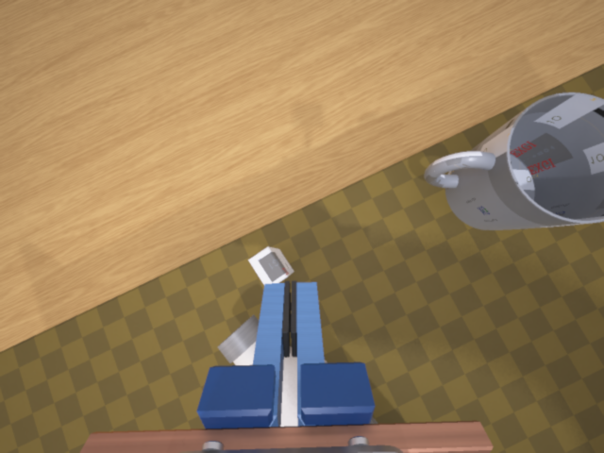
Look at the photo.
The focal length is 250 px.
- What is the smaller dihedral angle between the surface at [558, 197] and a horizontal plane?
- 87 deg.
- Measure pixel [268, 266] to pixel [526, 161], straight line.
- 21.6 cm.
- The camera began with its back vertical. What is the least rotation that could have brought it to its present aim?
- 83 deg.
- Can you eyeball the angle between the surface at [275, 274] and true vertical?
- 90 deg.
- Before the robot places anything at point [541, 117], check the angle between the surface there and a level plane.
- 88 deg.
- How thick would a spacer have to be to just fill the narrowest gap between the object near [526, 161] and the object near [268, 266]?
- 11.6 cm.
